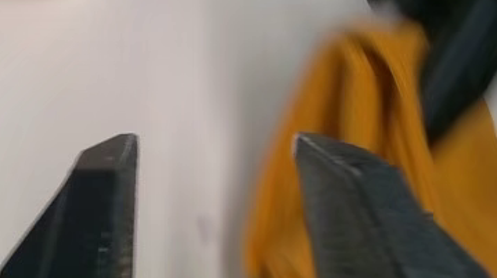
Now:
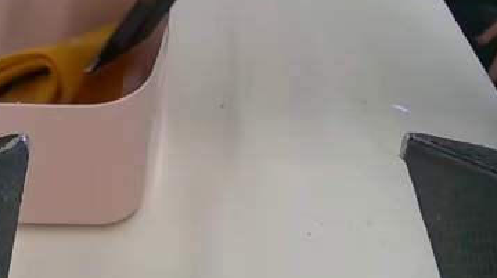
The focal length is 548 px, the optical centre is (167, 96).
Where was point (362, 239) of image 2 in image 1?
[294, 33]
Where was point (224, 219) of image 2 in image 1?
[161, 19]
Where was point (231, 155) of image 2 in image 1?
out of view
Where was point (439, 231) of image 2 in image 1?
on the gripper
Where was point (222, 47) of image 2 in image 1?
out of view
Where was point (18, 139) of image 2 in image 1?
on the gripper
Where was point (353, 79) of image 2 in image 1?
out of view
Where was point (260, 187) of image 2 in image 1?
out of view
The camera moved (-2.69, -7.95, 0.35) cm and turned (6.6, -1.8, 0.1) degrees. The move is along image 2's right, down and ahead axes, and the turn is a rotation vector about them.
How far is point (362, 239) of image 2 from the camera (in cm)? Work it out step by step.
In image 1: (294, 33)
Lens distortion: small
Corrected for the turn = (294, 33) rotated by (-6.6, 1.8, -0.1) degrees = (311, 96)
Disparity in y = 96 - 239 = -143 px
Pixels from centre = 96 - 96 = 0 px
Depth = (focal length * move down - pixels from centre * move ahead) / disparity = (548 * (-7.95) - 0 * 0.35) / (-143) = (-4356.6 - 0) / (-143) = -4356.6 / (-143) = 30.5 cm
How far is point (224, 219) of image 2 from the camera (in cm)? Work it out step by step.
In image 1: (161, 19)
Lens distortion: small
Corrected for the turn = (161, 19) rotated by (-6.6, 1.8, -0.1) degrees = (178, 83)
Disparity in y = 83 - 219 = -136 px
Pixels from centre = 83 - 96 = -13 px
Depth = (focal length * move down - pixels from centre * move ahead) / disparity = (548 * (-7.95) - (-13) * 0.35) / (-136) = (-4356.6 - (-4.55)) / (-136) = -4352.05 / (-136) = 32.0 cm
